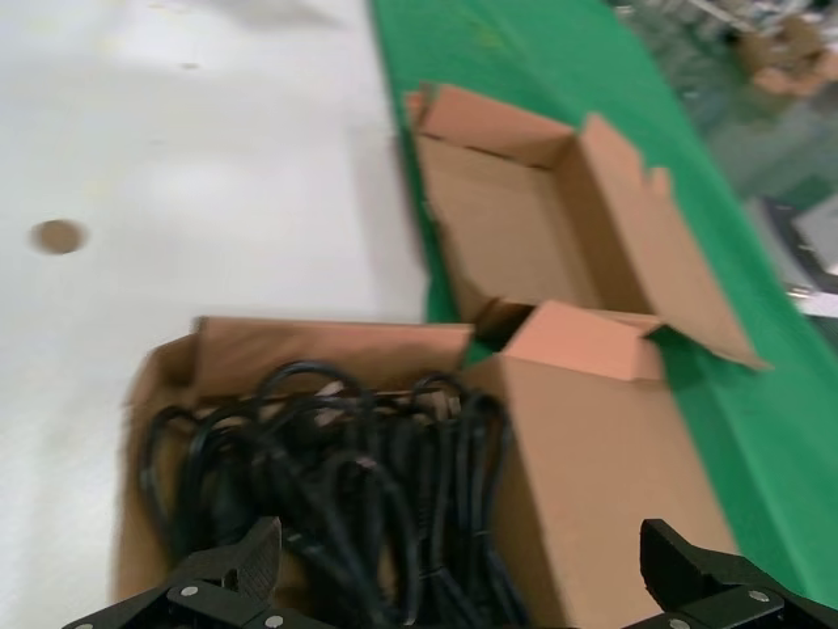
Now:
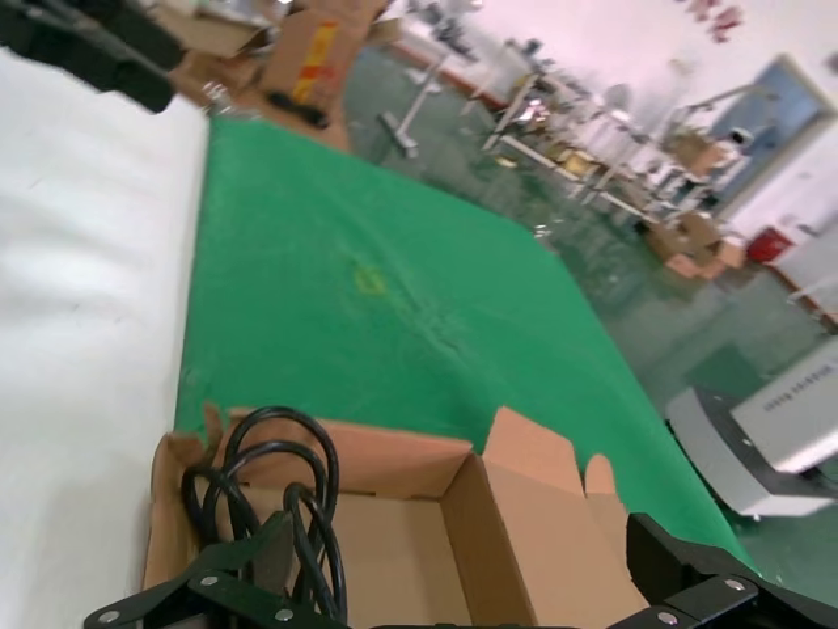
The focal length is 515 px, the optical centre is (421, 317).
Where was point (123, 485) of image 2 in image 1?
[375, 130]
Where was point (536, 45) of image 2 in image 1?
out of view
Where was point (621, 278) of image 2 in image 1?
[702, 96]
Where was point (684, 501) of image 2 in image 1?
[722, 211]
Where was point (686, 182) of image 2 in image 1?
out of view
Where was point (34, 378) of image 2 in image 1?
[313, 72]
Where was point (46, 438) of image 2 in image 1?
[331, 102]
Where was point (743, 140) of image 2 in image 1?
out of view
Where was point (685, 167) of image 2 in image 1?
out of view
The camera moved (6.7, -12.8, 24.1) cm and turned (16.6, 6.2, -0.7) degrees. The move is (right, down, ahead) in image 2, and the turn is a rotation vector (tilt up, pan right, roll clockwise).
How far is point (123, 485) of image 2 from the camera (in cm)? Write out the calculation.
In image 1: (375, 130)
Lens distortion: small
With the camera's turn undone = (375, 130) rotated by (-16.6, -6.2, 0.7) degrees = (323, 285)
Shift in x = 323 − 123 = 200 px
Pixels from centre = 323 − 421 = -98 px
Depth = (focal length × move right − pixels from centre × move ahead) ÷ shift = (515 × 6.7 − (-98) × 24.1) ÷ 200 = (3450.5 − (-2361.8)) ÷ 200 = 5812.3 ÷ 200 = 29.1 cm
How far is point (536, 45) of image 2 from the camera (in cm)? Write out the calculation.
In image 1: out of view, so can't triangulate
Depth by eye ≈ 445.5 cm
